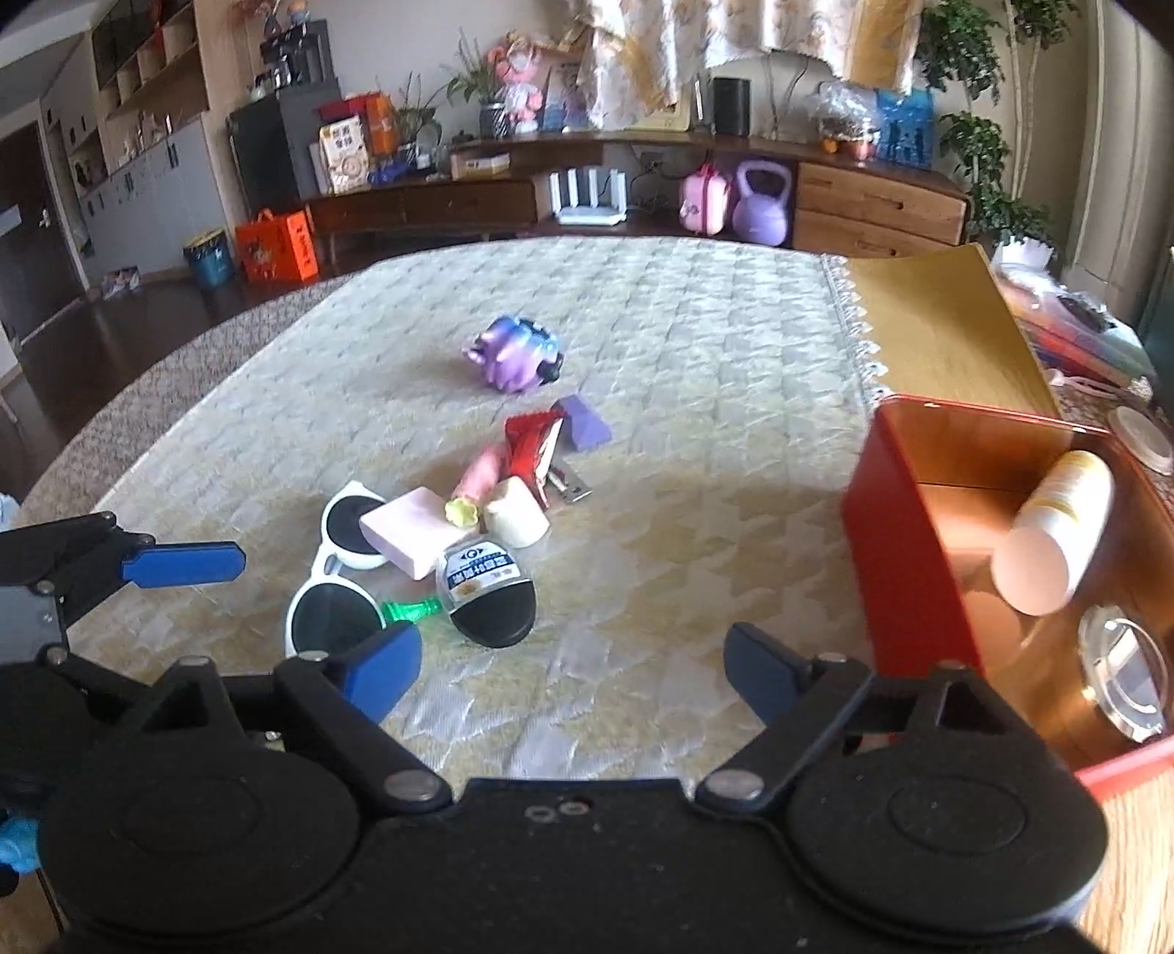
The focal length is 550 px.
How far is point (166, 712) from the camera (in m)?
0.064
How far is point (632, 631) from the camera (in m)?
0.219
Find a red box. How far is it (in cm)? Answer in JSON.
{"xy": [943, 475], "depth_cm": 24.7}
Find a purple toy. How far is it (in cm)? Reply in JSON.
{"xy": [515, 352], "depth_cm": 32.0}
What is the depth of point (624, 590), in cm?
23.4
